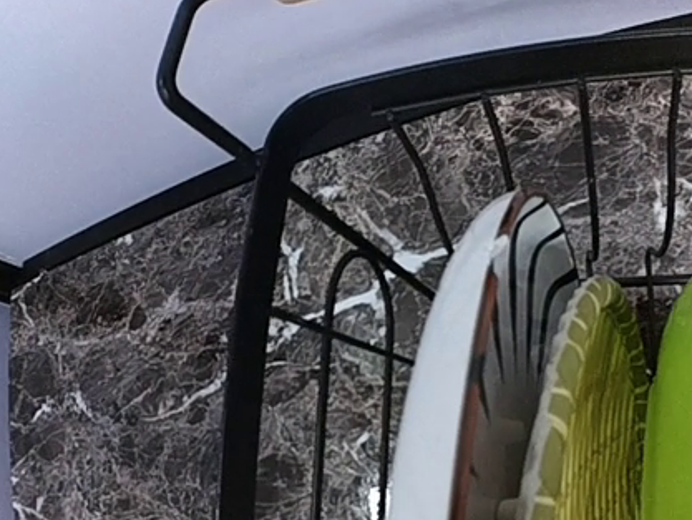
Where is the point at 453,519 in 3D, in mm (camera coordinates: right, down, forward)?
(13, 33, 67)

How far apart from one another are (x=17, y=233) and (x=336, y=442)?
346mm

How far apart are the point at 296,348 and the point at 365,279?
5.4cm

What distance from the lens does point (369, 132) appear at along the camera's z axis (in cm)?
33.7

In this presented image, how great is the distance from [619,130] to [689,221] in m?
0.062

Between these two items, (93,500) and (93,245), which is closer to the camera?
(93,500)

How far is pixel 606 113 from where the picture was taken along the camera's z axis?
278 mm

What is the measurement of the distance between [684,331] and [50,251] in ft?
1.610

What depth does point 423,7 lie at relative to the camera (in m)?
0.285

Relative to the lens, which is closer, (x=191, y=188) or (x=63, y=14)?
(x=63, y=14)

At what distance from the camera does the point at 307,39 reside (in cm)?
30.0

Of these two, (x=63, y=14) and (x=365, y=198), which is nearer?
(x=63, y=14)

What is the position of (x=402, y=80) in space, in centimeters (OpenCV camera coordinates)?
(1.4, -4.7, 14.3)

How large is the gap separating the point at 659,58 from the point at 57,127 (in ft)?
1.115

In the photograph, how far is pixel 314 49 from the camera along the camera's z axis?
1.009ft

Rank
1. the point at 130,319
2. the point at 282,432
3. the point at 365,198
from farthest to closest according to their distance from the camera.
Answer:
the point at 130,319 → the point at 365,198 → the point at 282,432

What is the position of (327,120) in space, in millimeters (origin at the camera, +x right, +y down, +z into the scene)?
(-5, -38, 154)

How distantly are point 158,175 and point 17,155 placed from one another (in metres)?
0.105

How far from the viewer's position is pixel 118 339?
372mm

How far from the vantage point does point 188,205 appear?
0.384 m

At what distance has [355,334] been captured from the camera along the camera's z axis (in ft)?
0.981

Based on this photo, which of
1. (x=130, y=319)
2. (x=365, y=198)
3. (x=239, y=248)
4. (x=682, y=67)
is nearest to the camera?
(x=682, y=67)

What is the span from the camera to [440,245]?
29.5 cm
